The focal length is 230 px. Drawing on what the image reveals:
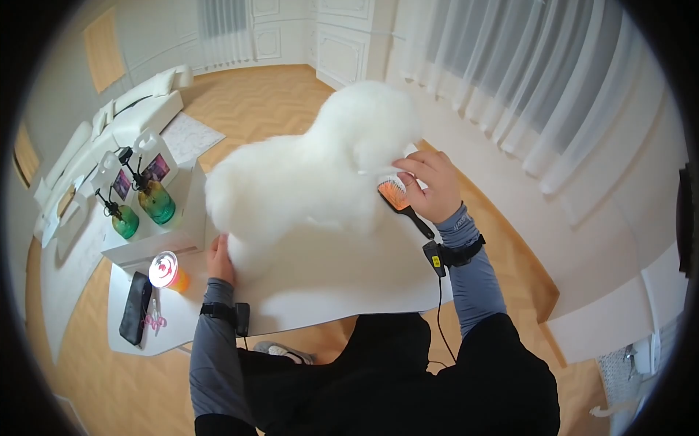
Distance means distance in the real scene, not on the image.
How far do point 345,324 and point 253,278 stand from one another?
858 mm

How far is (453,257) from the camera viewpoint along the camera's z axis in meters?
0.365

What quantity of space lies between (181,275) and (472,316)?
0.646m

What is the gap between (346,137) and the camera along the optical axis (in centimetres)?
32.3

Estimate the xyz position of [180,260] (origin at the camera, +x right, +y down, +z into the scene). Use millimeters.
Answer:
(-470, 115, 487)

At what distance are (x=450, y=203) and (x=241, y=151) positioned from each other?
355 mm

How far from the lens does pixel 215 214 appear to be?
0.331 meters

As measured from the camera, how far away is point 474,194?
1.625 m

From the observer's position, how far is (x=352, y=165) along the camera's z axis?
1.175 ft

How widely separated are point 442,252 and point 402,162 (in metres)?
0.176

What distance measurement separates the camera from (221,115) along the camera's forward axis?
2.317 m

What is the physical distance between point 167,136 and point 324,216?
10.807ft

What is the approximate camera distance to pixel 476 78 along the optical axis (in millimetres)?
1189

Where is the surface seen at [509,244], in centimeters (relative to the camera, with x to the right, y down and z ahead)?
(124.1, 20.4, 141.9)

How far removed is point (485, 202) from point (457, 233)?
5.053 ft

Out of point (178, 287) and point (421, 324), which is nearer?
point (178, 287)

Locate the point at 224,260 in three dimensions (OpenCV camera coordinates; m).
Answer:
(-0.265, 0.090, 0.420)

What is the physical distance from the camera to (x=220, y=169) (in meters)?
0.320

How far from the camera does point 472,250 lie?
343 millimetres
